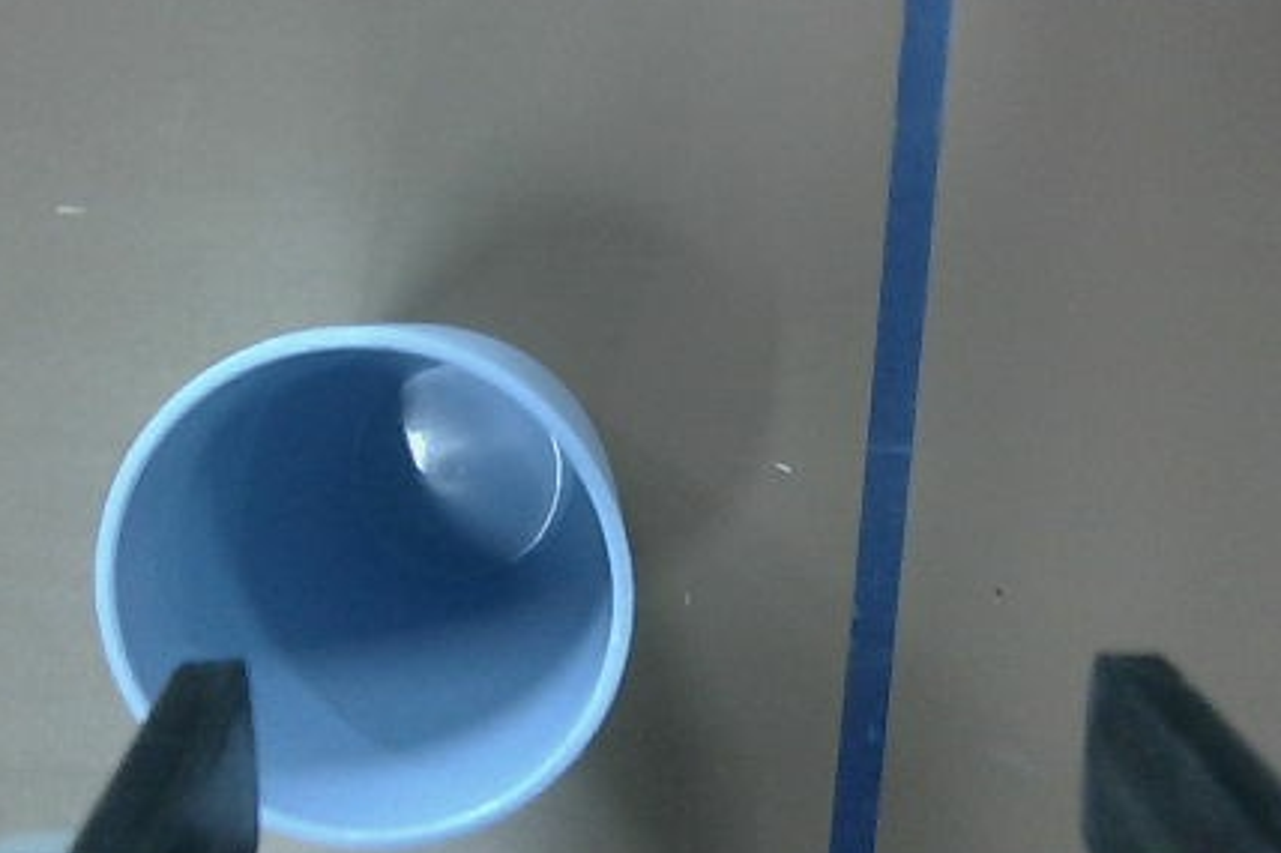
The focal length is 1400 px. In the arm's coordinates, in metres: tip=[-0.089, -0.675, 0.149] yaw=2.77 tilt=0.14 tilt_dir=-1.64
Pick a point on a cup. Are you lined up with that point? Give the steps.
Cup: pixel (372, 513)
Spot straight below the gripper: (664, 491)
Error right in the picture: about -0.064 m
Error up in the picture: about -0.004 m
Picture right, in the arm's axes = (cos(yaw), sin(yaw)) = (cos(2.77), sin(2.77)) = (-0.932, 0.363)
Picture up, in the arm's axes = (-sin(yaw), cos(yaw)) = (-0.363, -0.932)
Move = error right * picture right + error up * picture up = -0.064 * (-0.932, 0.363) + (-0.004) * (-0.363, -0.932) = (0.061, -0.020) m
New position = tip + move = (-0.089, -0.675) + (0.061, -0.020) = (-0.028, -0.695) m
Length of the move = sqrt(0.061^2 + (-0.020)^2) = 0.064 m
Lined up (within 0.02 m)? 0.064 >= 0.02, so no
